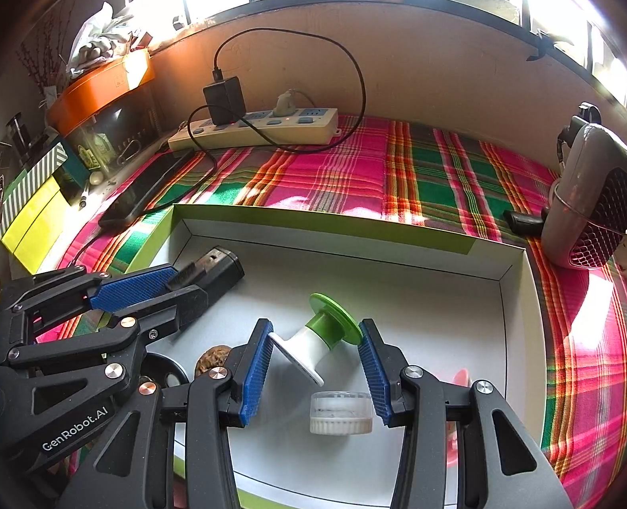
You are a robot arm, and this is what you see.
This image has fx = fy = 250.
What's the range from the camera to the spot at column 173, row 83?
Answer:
approx. 13.5 in
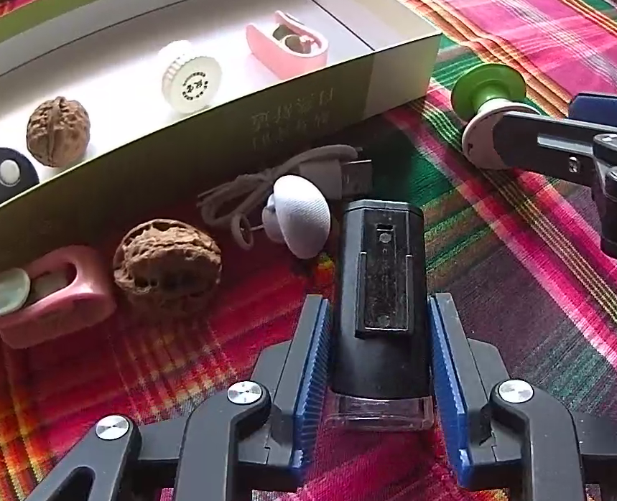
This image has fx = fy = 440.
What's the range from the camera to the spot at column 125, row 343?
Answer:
approx. 5.0 in
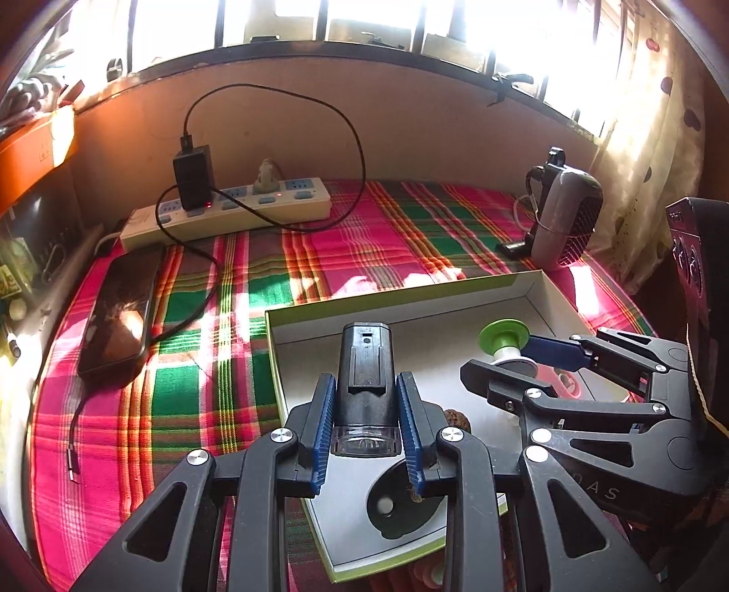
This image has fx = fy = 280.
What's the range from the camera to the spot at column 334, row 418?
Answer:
approx. 4.1 in
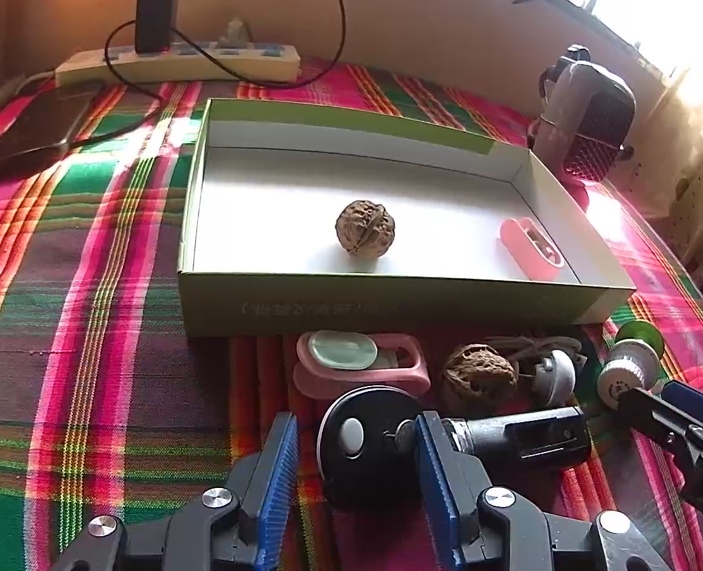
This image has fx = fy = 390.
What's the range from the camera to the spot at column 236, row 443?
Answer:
approx. 4.6 in
